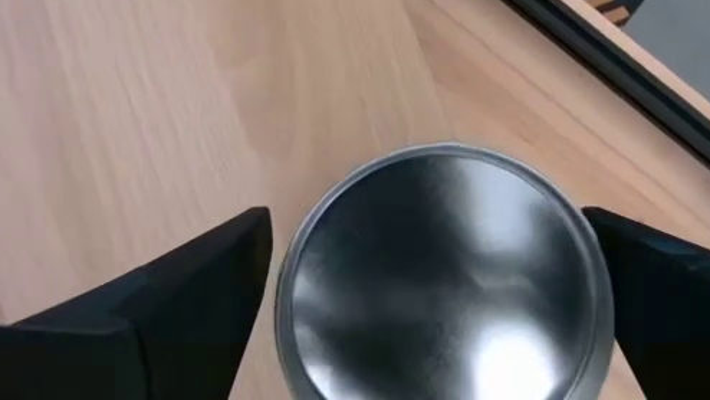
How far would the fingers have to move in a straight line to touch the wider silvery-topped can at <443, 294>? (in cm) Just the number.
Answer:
1.8
